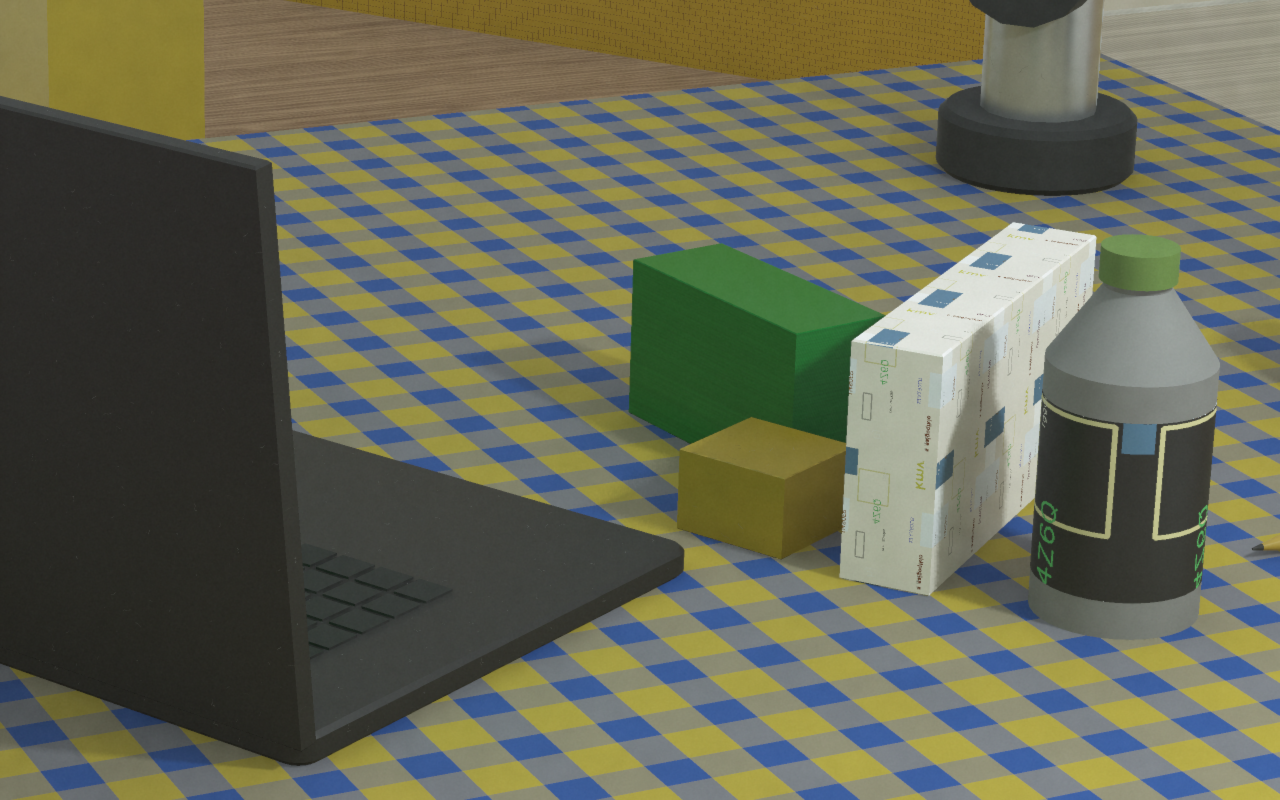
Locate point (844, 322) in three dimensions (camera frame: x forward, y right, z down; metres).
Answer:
(1.587, 0.085, -0.032)

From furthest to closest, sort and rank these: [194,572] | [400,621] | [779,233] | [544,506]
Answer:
[779,233] > [544,506] > [400,621] > [194,572]

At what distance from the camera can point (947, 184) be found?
6.679 feet

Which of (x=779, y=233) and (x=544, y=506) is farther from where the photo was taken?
(x=779, y=233)

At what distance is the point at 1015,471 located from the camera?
1568mm

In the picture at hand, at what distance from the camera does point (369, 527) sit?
1514 mm

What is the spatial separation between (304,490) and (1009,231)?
1.042 feet

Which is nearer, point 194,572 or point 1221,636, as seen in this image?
point 194,572

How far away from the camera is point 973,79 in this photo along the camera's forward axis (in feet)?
7.36

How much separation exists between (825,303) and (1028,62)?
1.472 ft

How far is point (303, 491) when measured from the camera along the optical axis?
1.55 metres

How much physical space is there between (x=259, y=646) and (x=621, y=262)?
1.983 feet

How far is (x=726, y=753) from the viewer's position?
4.441ft

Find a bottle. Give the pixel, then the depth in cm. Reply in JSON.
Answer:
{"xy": [1125, 454], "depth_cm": 143.6}

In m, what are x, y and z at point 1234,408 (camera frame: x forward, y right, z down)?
(1.713, 0.266, 0.004)

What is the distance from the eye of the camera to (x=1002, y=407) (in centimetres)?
153.8

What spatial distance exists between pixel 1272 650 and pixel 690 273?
1.065 feet

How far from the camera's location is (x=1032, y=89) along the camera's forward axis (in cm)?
202.1
